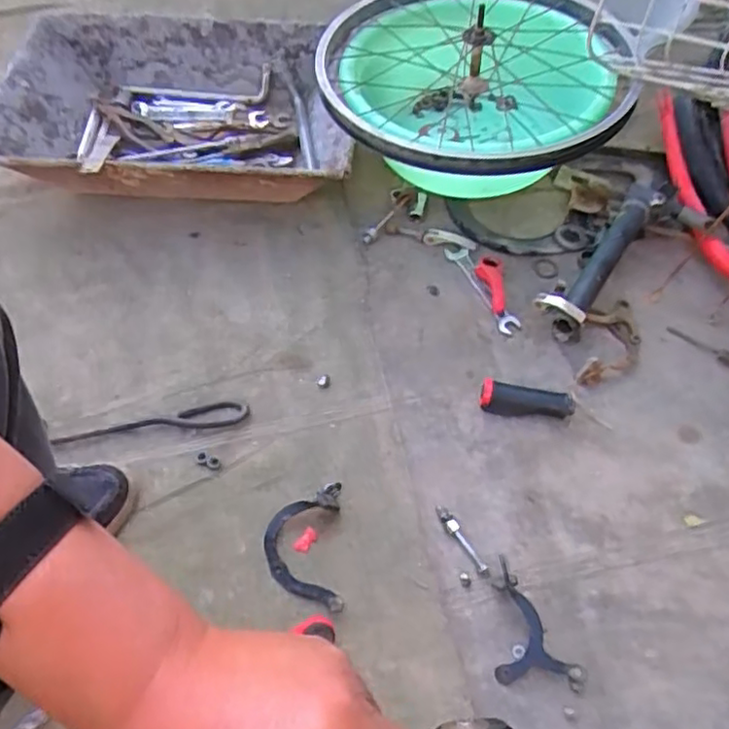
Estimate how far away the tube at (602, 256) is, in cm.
83.7
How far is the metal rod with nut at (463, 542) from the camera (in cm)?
69.4
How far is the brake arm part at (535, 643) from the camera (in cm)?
64.0
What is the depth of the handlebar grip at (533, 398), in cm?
76.8
